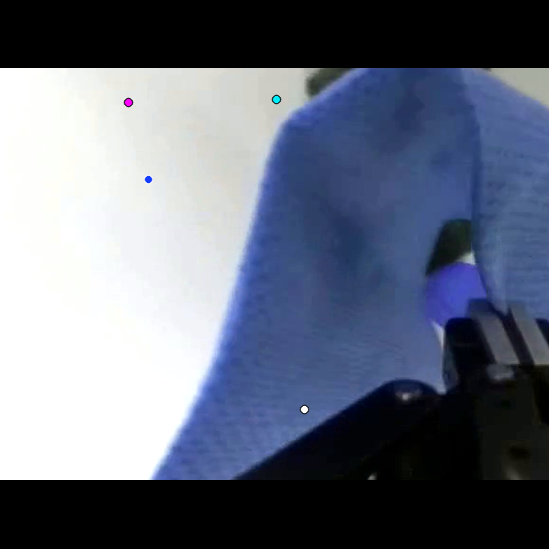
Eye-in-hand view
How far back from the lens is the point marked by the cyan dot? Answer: Relative to the camera, the point marked by the cyan dot sits at a depth of 278mm.
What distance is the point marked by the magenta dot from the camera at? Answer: From where the picture was taken, the point marked by the magenta dot is about 254mm away.
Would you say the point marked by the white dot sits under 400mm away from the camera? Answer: yes
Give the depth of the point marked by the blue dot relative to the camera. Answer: The estimated depth of the point marked by the blue dot from the camera is 267mm.
